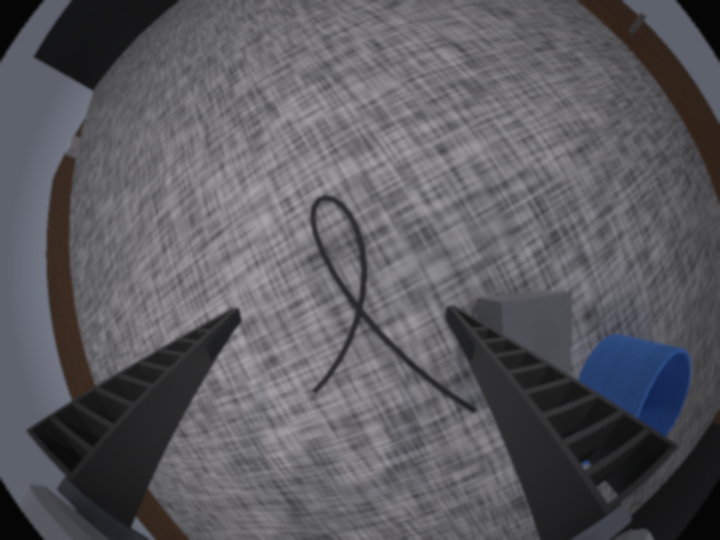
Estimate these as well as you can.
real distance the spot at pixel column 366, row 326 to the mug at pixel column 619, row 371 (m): 0.193
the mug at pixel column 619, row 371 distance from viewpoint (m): 0.103
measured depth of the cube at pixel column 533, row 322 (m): 0.115
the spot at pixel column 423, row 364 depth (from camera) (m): 0.169
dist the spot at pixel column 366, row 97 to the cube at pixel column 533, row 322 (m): 0.210
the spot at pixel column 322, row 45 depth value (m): 0.200
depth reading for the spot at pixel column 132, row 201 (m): 0.236
